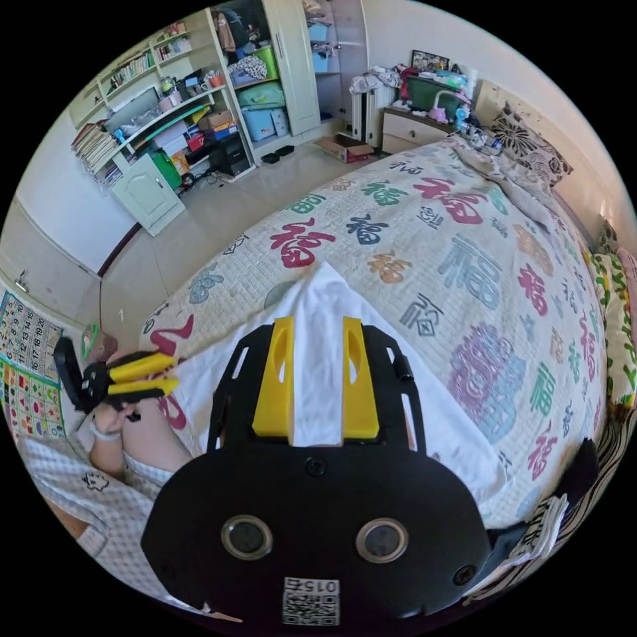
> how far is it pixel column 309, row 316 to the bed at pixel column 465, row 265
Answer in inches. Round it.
12 inches
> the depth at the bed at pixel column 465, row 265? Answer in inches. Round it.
11 inches
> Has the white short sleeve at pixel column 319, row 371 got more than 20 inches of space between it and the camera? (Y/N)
N
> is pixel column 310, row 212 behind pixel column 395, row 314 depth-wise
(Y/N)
Y
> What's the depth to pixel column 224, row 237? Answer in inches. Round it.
39 inches
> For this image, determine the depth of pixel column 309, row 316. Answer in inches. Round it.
11 inches
